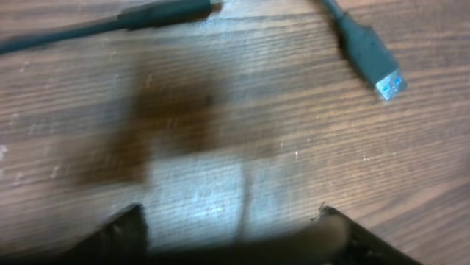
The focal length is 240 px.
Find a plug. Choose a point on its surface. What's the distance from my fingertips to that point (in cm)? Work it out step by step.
Where the fingertips would meet: at (233, 217), depth ≈ 9.5 cm
Plug: at (372, 61), depth ≈ 11.6 cm
Ahead = object depth - fingertip depth = 11.6 - 9.5 = 2.1 cm
Right of the fingertips ≈ 6.8 cm
Down from the fingertips ≈ -6.9 cm
Distance = √(ahead² + right² + down²) = √(2.1² + 6.8² + (-6.9)²) = 9.9 cm
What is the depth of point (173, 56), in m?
0.102
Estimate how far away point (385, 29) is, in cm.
11.9
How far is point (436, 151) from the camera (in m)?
0.147
